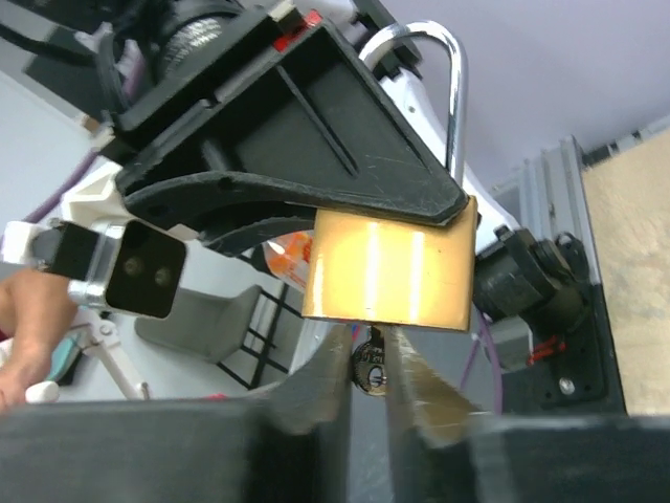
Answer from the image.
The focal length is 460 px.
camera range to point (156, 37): 201 mm
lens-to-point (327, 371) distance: 97 mm
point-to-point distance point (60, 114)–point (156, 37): 2888 mm
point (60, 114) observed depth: 2628 mm
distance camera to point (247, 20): 165 mm
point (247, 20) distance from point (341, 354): 125 mm
